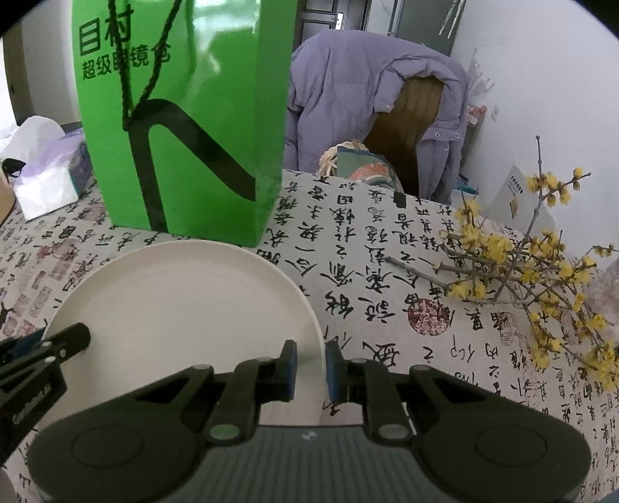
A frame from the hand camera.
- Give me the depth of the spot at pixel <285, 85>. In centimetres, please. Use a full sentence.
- The camera is separated from the spot at pixel <285, 85> by 21.9 cm.
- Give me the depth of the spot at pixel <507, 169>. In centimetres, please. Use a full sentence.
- The camera is separated from the spot at pixel <507, 169> by 111.0 cm.
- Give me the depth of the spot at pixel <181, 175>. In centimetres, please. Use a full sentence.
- The camera is separated from the spot at pixel <181, 175> by 21.6 cm.
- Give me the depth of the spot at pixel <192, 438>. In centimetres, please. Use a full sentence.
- The camera is separated from the spot at pixel <192, 438> by 5.0 cm.
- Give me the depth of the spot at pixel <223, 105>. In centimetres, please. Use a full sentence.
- The camera is separated from the spot at pixel <223, 105> by 16.8 cm.
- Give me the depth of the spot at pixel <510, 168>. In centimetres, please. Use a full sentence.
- The camera is separated from the spot at pixel <510, 168> by 108.6 cm.
